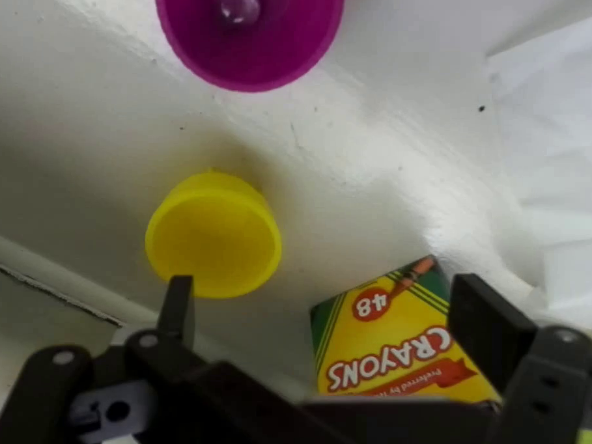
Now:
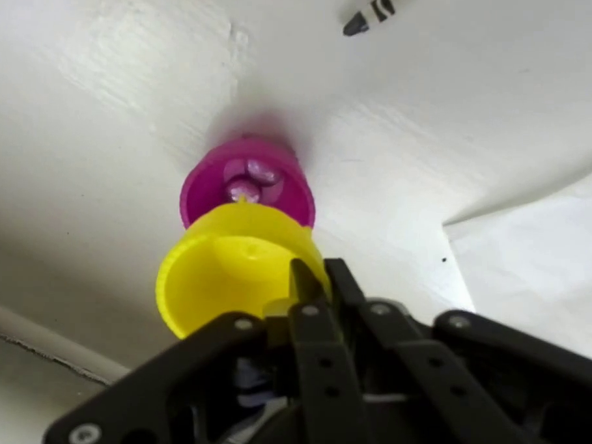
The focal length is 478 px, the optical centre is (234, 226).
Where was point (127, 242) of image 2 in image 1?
[79, 89]
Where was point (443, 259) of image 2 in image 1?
[481, 108]
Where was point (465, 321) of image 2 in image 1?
on the gripper
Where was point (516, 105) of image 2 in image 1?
out of view
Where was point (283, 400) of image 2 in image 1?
on the gripper
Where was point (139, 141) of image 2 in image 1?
out of view
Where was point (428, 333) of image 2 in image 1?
on the gripper
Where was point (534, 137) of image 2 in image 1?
out of view
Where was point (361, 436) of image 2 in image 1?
on the gripper
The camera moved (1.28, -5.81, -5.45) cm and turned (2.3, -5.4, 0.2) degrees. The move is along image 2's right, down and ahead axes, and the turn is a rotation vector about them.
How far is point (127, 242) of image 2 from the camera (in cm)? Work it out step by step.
Match in image 1: (79, 89)
Lens distortion: small
Without the rotation = (79, 89) rotated by (-2.3, 5.4, -0.2) degrees = (128, 113)
Disparity in y = 113 - 242 = -129 px
Pixels from centre = 113 - 226 = -113 px
Depth = (focal length * move down - pixels from centre * move ahead) / disparity = (478 * (-5.81) - (-113) * (-5.45)) / (-129) = (-2777.18 - 615.85) / (-129) = -3393.03 / (-129) = 26.3 cm
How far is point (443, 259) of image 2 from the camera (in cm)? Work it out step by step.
Match in image 1: (481, 108)
Lens distortion: small
Without the rotation = (481, 108) rotated by (-2.3, 5.4, -0.2) degrees = (538, 121)
Disparity in y = 121 - 259 = -138 px
Pixels from centre = 121 - 226 = -105 px
Depth = (focal length * move down - pixels from centre * move ahead) / disparity = (478 * (-5.81) - (-105) * (-5.45)) / (-138) = (-2777.18 - 572.25) / (-138) = -3349.43 / (-138) = 24.3 cm
